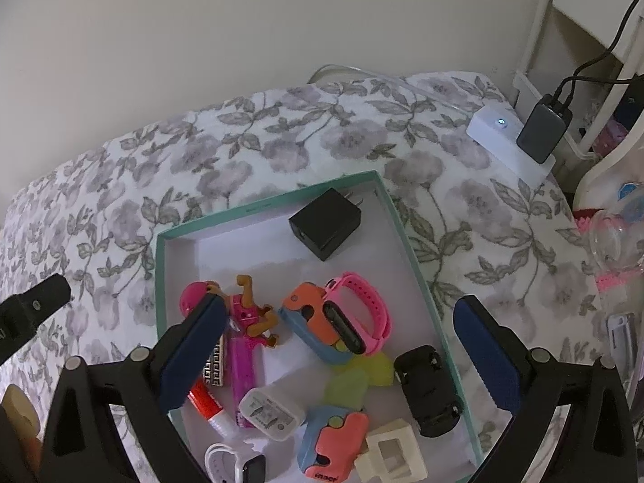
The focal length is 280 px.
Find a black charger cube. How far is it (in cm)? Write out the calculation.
Pixel: (326, 224)
Edges: (309, 203), (345, 240)
Size in pixels = √((345 - 309)² + (240 - 203)²) = 52 px
True size ≈ 4.6 cm
Depth = focal length × true size / size in pixels = 280 × 4.6 / 52 = 24.8 cm
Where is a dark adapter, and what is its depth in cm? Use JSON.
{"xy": [542, 132], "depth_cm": 22.4}
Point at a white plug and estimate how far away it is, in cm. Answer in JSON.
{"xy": [270, 416], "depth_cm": 14.9}
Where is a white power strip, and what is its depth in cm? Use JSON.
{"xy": [509, 145], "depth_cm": 27.2}
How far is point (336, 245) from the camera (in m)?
0.243
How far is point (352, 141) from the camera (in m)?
0.318
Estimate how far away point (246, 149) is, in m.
0.327
